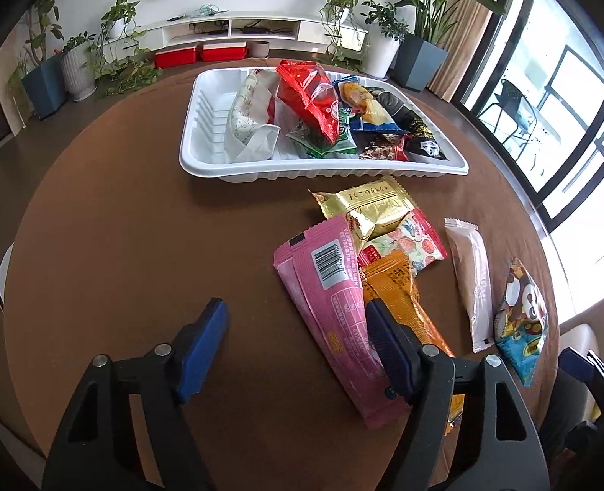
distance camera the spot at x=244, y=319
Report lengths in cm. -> 12.2 centimeters.
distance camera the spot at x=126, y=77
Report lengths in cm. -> 106.4 centimeters.
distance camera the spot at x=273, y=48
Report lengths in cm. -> 151.7 centimeters.
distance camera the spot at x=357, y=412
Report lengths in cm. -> 10.8 centimeters.
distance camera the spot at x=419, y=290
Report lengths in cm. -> 15.3 centimeters.
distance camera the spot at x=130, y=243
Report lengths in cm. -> 12.7 centimeters.
